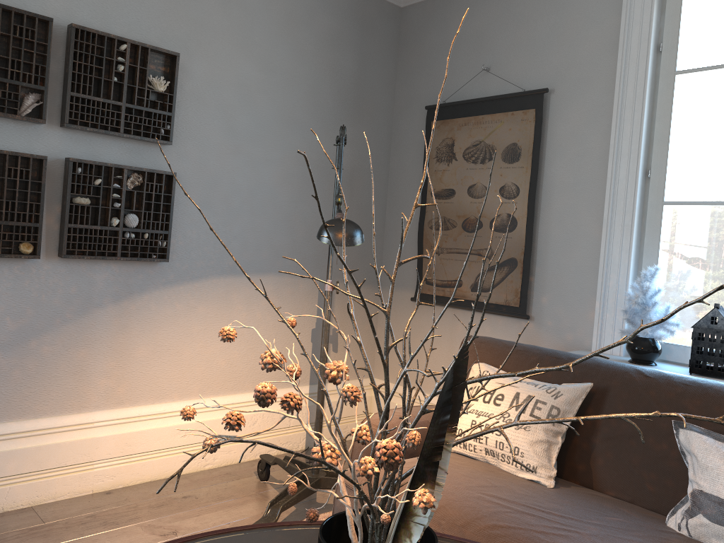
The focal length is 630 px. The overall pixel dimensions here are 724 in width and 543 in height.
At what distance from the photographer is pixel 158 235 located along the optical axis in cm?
286

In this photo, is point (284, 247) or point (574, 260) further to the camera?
point (284, 247)

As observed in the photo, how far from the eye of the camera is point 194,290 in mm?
3062

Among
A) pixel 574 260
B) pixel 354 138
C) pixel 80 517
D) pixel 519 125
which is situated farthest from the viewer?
pixel 354 138

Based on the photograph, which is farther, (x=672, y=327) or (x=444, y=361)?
(x=444, y=361)

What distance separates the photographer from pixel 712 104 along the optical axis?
2581mm

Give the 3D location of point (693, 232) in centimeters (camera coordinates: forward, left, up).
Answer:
(262, -138, 14)

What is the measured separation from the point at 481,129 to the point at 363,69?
2.77ft

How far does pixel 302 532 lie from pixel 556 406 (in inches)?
42.0

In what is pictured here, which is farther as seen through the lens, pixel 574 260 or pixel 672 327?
pixel 574 260

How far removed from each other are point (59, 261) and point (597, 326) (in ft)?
7.74

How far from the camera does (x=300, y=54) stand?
3378 mm

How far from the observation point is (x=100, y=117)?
2649mm

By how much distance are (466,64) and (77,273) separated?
227 cm

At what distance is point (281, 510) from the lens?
2363mm

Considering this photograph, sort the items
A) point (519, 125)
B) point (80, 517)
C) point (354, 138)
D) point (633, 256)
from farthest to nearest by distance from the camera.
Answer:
point (354, 138)
point (519, 125)
point (633, 256)
point (80, 517)

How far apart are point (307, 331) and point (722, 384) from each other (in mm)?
2139

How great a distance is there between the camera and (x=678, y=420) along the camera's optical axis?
2004 millimetres

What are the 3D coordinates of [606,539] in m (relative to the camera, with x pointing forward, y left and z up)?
(1.68, -0.66, -0.73)

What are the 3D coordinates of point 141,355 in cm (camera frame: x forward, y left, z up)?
(291, 102, -41)

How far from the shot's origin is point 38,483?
2.61 m

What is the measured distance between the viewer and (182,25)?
115 inches

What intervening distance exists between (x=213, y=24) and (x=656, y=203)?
7.24 ft
